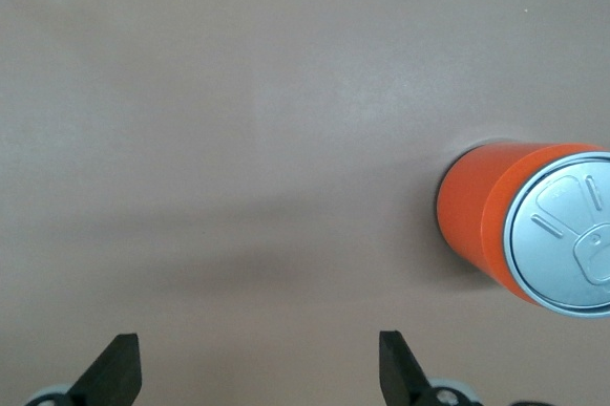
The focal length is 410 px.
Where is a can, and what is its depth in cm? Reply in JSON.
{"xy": [528, 210], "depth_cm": 39.0}
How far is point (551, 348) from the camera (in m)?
0.611
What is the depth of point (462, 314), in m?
0.616
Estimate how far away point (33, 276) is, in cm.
66.4
